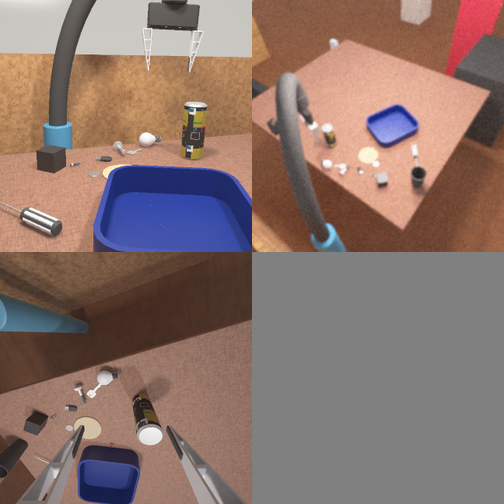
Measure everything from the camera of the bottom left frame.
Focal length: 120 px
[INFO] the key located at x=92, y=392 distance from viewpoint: 34.9 cm.
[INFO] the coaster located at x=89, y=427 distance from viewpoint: 39.2 cm.
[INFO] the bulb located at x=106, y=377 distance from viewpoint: 30.1 cm.
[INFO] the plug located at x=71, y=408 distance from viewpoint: 35.9 cm.
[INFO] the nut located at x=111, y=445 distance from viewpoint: 42.2 cm.
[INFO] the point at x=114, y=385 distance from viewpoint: 34.7 cm.
